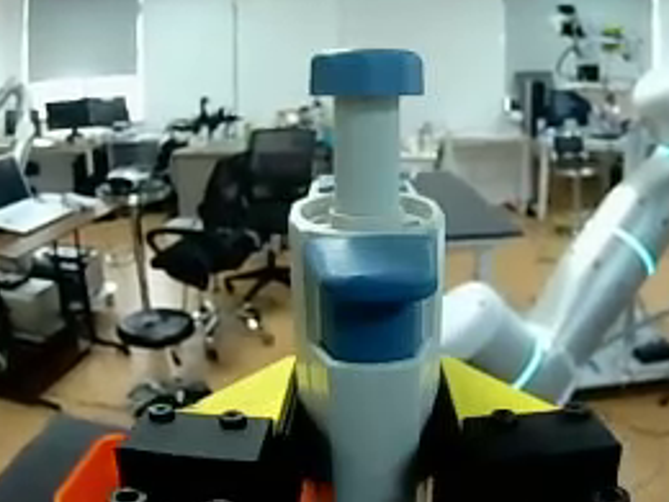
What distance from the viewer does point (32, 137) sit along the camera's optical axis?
2837 mm

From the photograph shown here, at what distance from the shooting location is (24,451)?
0.692m

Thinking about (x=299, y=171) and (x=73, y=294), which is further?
(x=299, y=171)

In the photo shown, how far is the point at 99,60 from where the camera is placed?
5147mm

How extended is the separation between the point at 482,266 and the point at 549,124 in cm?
342.1

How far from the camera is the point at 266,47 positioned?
495.3 cm

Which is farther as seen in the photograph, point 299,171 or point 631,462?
point 299,171

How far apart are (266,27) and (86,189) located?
242.0 centimetres

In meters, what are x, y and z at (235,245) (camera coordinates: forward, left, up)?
(2.505, 0.456, 0.017)

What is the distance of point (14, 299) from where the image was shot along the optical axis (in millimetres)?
2361

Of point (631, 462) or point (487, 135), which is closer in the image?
point (631, 462)

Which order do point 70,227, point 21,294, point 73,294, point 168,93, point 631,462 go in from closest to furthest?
point 631,462 < point 70,227 < point 21,294 < point 73,294 < point 168,93

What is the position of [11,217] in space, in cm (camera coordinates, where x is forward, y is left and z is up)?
(197.7, 133.1, 8.6)

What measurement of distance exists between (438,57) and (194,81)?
2.429 metres

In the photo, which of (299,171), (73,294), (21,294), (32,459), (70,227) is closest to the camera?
(32,459)

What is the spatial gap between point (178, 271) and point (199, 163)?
184.0 cm

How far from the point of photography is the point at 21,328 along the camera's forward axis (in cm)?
240.5

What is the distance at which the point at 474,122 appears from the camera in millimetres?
5016

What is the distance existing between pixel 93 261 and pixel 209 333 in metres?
0.845

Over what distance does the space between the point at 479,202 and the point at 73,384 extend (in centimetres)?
193.5

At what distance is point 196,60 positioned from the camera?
5096 millimetres

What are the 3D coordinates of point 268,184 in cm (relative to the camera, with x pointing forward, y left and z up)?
(340.1, 41.2, 41.4)

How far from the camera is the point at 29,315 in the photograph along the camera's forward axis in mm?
2387
